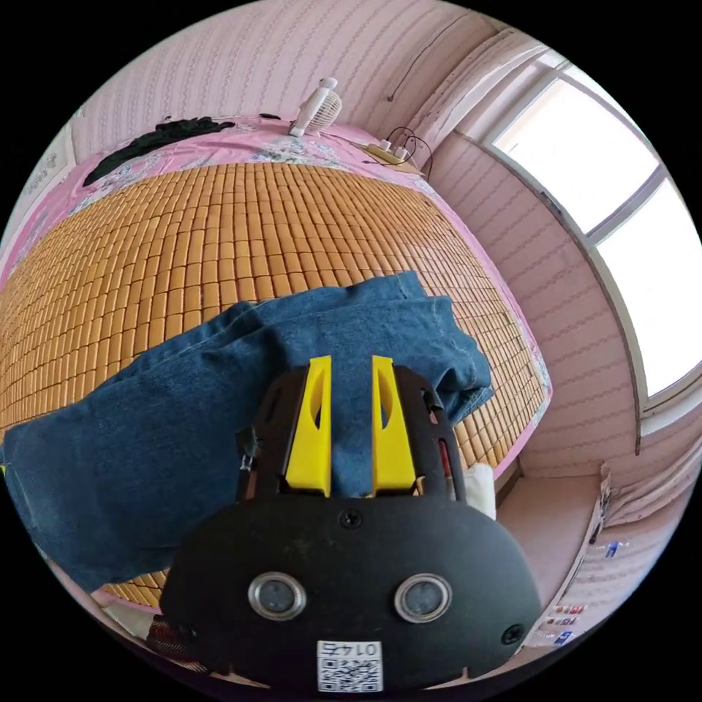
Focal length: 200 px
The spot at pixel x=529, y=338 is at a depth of 0.561 m.
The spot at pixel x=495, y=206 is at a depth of 0.959 m.
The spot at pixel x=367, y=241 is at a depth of 0.392 m.
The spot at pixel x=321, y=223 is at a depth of 0.364 m.
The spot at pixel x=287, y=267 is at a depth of 0.296 m.
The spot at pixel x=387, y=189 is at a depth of 0.564 m.
